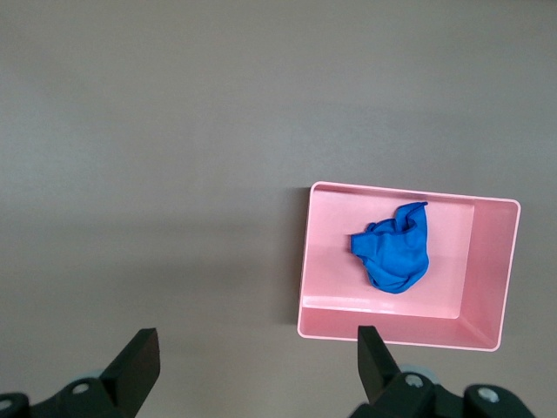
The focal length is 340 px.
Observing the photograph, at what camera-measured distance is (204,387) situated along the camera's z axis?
2.074 ft

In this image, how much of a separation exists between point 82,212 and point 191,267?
0.22 meters

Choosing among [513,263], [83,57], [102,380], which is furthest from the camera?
[513,263]

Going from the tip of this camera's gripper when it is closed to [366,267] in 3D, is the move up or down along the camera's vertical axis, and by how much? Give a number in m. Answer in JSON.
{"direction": "down", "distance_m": 0.036}

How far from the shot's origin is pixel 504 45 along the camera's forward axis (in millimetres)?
585

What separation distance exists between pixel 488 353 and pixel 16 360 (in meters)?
0.89

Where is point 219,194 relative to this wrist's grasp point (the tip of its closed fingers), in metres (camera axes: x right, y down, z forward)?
(-0.098, -0.088, 0.437)

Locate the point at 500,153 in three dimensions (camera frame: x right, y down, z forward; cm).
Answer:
(39.7, -10.2, 60.2)

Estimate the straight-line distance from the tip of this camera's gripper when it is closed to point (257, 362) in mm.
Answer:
519

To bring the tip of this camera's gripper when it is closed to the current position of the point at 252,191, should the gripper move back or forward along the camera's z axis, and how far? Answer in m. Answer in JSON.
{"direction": "forward", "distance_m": 0.438}

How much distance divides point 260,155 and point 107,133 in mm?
272

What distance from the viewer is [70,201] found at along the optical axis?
1.964ft

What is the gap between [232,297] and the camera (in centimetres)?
61.8

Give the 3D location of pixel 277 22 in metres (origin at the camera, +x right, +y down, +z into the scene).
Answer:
(-0.006, -0.324, 0.577)

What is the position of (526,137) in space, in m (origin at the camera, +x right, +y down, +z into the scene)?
(0.443, -0.132, 0.600)

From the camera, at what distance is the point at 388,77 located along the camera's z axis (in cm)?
58.8

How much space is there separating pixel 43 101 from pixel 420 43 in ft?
2.19

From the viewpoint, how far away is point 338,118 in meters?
0.59

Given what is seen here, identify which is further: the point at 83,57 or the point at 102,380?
the point at 83,57

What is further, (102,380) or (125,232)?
(125,232)

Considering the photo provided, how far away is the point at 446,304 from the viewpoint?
2.050 feet

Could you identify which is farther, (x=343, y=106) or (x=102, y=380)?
(x=343, y=106)

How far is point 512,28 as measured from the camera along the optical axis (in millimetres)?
583

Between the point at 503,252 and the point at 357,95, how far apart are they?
1.161ft

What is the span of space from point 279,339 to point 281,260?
0.15 meters

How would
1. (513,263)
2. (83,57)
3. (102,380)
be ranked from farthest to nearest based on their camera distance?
(513,263)
(83,57)
(102,380)

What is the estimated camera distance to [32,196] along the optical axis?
0.60 m
